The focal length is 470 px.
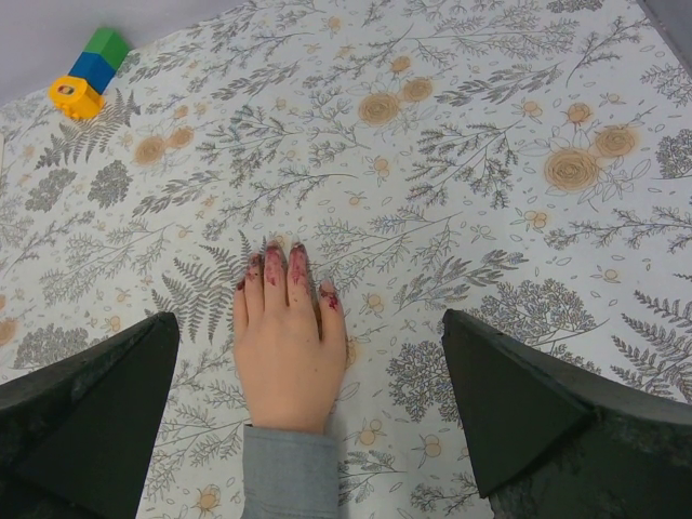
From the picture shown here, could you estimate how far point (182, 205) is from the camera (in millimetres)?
474

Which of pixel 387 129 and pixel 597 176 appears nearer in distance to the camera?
pixel 597 176

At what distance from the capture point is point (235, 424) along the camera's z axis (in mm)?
374

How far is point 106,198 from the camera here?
19.87 inches

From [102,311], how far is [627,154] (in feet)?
1.603

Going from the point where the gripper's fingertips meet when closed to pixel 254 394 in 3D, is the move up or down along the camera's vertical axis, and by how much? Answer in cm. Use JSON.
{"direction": "down", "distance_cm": 7.9}

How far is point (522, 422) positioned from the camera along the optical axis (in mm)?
96

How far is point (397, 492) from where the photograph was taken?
329 mm

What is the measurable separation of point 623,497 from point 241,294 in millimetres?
346

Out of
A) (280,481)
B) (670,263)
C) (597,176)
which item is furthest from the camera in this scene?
(597,176)

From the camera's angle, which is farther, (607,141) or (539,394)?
(607,141)

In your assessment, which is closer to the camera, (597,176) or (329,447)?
(329,447)

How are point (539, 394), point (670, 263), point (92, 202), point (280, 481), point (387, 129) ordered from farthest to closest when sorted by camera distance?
point (92, 202) > point (387, 129) > point (670, 263) > point (280, 481) > point (539, 394)

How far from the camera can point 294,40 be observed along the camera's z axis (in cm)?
52.8

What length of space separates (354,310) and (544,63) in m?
0.284

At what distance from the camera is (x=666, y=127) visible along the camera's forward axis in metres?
0.386

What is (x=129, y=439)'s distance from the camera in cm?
10.6

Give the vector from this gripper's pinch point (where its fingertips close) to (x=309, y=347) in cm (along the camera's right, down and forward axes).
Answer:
(-1.5, 4.5, 19.6)

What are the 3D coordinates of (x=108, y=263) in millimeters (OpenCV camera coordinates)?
(-248, 4, 469)

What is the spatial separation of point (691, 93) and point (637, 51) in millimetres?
59

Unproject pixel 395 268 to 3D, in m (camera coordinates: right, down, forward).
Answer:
(0.040, 0.008, 0.394)

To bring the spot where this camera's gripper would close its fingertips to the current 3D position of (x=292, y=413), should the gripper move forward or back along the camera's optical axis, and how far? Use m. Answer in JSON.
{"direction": "forward", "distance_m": 0.174}

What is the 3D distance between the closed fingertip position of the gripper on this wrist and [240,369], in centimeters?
22.6

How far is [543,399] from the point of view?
0.088 metres

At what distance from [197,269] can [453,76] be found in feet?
1.007

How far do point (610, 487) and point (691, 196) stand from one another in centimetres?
37.3

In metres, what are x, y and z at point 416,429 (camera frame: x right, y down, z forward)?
(0.051, 0.124, 0.342)
